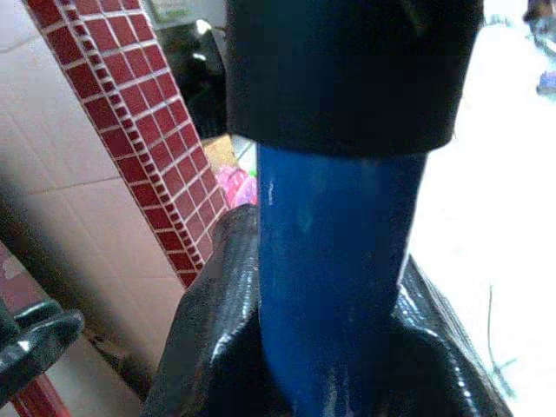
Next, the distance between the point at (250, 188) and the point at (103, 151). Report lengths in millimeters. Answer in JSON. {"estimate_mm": 477}
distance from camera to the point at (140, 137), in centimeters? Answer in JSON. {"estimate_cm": 59.6}
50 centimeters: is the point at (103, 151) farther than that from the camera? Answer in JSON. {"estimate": true}
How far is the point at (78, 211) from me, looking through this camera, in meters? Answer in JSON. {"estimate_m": 0.754}
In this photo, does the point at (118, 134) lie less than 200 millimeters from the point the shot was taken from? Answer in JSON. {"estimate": false}
